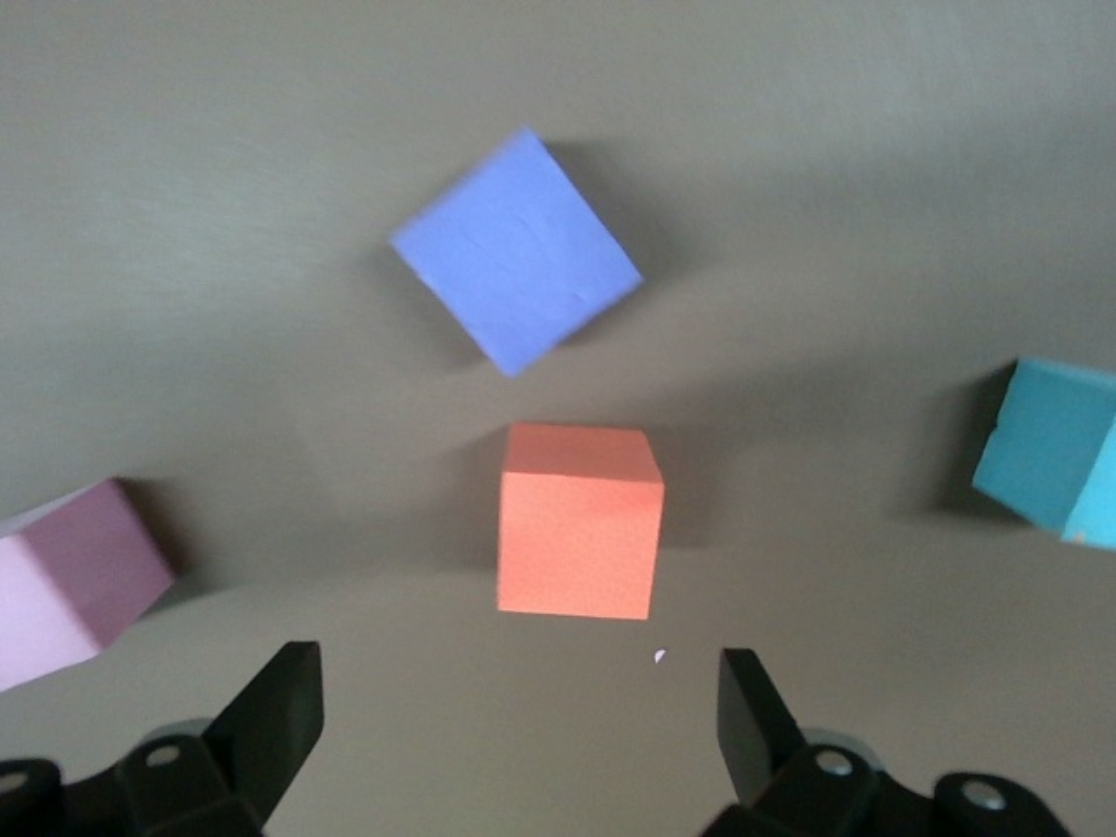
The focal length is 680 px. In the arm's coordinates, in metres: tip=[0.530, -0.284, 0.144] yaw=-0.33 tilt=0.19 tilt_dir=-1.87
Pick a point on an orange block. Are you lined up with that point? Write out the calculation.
Orange block: at (579, 520)
Spot straight below the gripper: (533, 525)
Offset right in the picture ≈ 0.017 m
Offset up in the picture ≈ 0.002 m
Picture right, in the arm's axes = (cos(yaw), sin(yaw)) = (cos(-0.33), sin(-0.33)) = (0.946, -0.324)
Picture up, in the arm's axes = (-sin(yaw), cos(yaw)) = (0.324, 0.946)
Move = offset right × picture right + offset up × picture up = 0.017 × (0.946, -0.324) + 0.002 × (0.324, 0.946) = (0.017, -0.004) m
Target = tip + move = (0.530, -0.284) + (0.017, -0.004) = (0.547, -0.288) m
Distance to move = √(0.017² + (-0.004)²) = 0.017 m
Lined up (within 0.02 m)? 0.017 < 0.02, so yes
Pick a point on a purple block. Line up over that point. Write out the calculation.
Purple block: at (518, 250)
Spot straight below the gripper: (533, 525)
Offset right in the picture ≈ -0.001 m
Offset up in the picture ≈ 0.100 m
Picture right, in the arm's axes = (cos(yaw), sin(yaw)) = (cos(-0.33), sin(-0.33)) = (0.946, -0.324)
Picture up, in the arm's axes = (-sin(yaw), cos(yaw)) = (0.324, 0.946)
Move = offset right × picture right + offset up × picture up = -0.001 × (0.946, -0.324) + 0.100 × (0.324, 0.946) = (0.031, 0.095) m
Target = tip + move = (0.530, -0.284) + (0.031, 0.095) = (0.561, -0.189) m
Distance to move = √(0.031² + 0.095²) = 0.100 m
Lined up to begin with (within 0.02 m)? 0.100 ≥ 0.02, so no
